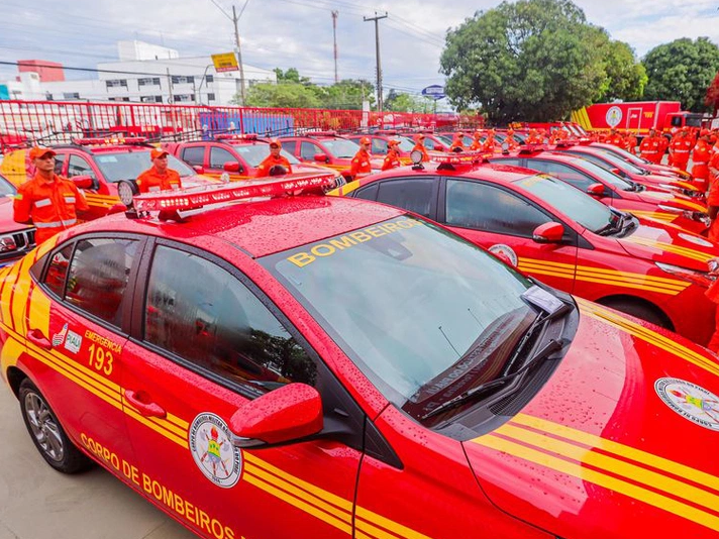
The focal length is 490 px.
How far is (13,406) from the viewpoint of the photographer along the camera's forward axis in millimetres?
3873

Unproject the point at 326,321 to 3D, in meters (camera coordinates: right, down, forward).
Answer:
(-0.11, 0.18, 1.72)

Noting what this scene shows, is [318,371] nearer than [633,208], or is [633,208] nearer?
[318,371]

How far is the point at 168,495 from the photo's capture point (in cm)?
215

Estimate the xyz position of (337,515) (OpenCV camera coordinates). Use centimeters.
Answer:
(-6, 76, 152)

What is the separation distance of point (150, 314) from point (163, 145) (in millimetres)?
8405

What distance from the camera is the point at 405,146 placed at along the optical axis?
14.5 metres

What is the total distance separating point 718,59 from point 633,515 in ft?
193

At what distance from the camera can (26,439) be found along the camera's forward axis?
3.44 metres

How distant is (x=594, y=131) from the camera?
30.4 m

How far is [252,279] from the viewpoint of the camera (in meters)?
1.82

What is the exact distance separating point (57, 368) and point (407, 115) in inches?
1149

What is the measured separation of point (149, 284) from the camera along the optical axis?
2.19 m

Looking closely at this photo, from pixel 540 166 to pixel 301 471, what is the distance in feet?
21.4

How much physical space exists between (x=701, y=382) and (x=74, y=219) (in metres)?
5.64

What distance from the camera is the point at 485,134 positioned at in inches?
736

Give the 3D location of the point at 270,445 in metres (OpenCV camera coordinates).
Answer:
(-0.27, 0.53, 1.50)

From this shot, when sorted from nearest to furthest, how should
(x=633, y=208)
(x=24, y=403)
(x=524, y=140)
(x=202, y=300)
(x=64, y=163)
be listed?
(x=202, y=300) < (x=24, y=403) < (x=633, y=208) < (x=64, y=163) < (x=524, y=140)

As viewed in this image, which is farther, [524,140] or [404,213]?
[524,140]

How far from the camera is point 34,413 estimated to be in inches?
122

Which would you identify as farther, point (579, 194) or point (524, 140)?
point (524, 140)

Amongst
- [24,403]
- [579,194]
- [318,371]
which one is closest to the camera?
[318,371]

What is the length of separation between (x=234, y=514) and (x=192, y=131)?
19759 mm
